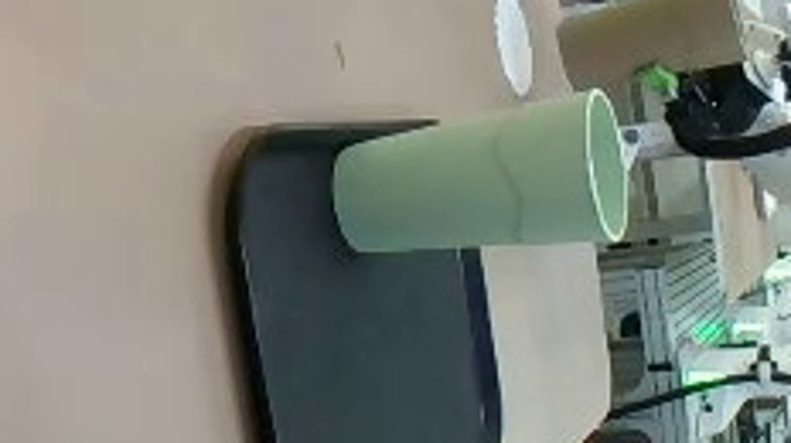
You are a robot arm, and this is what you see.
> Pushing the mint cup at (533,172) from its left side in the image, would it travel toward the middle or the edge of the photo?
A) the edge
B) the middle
A
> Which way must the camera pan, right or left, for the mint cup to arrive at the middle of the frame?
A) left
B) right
B
